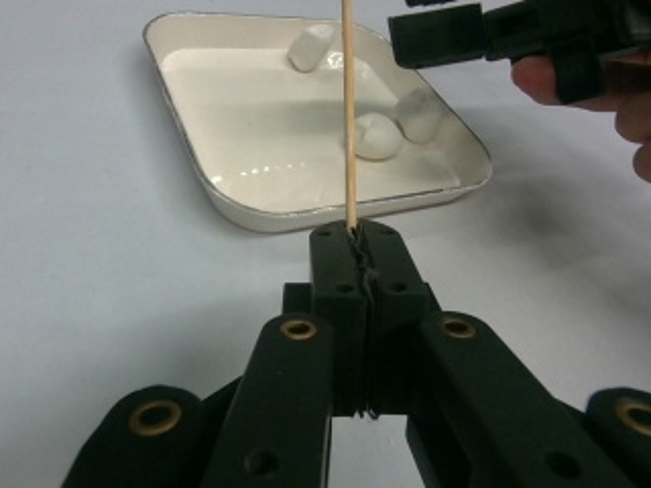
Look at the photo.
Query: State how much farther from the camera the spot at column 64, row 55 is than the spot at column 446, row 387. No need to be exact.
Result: 15 centimeters.
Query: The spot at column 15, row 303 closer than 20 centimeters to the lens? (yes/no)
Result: Yes.
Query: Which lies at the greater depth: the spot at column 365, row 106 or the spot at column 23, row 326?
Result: The spot at column 365, row 106.
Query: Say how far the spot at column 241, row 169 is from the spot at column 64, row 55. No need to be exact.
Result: 11 centimeters.
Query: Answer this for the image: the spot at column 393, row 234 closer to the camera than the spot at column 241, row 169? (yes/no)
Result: Yes.
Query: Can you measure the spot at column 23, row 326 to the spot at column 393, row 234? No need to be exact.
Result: 12 centimeters.
